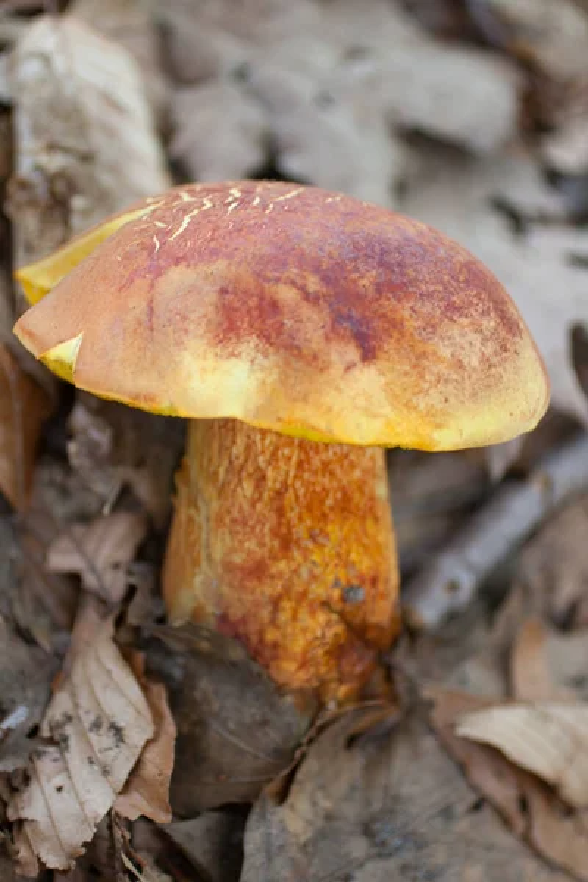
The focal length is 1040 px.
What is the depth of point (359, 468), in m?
0.209
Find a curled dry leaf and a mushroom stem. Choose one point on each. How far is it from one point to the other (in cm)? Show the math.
Curled dry leaf: at (80, 135), depth ≈ 24.5 cm
Mushroom stem: at (287, 551), depth ≈ 20.5 cm
Difference across the image ≈ 10.6 cm
Depth difference = 24.5 - 20.5 = 4.0 cm
Straight-line distance = √(difference across the image² + depth difference²) = √(10.6² + 4.0²) = 11.3 cm
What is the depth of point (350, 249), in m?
0.176
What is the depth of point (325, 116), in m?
0.289
